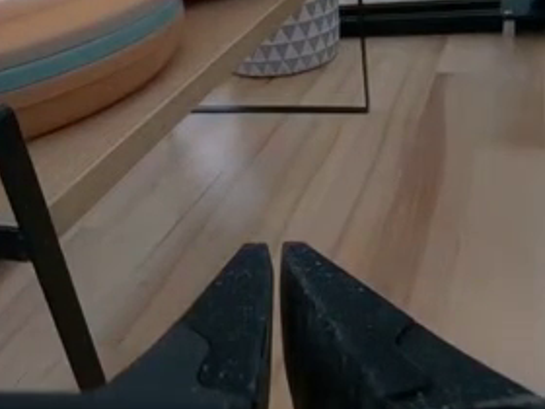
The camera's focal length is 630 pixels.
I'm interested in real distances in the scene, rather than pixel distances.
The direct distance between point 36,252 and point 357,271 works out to 22.2 cm.
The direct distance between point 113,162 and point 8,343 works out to 18.9 cm.
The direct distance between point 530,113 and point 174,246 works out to 29.8 cm.
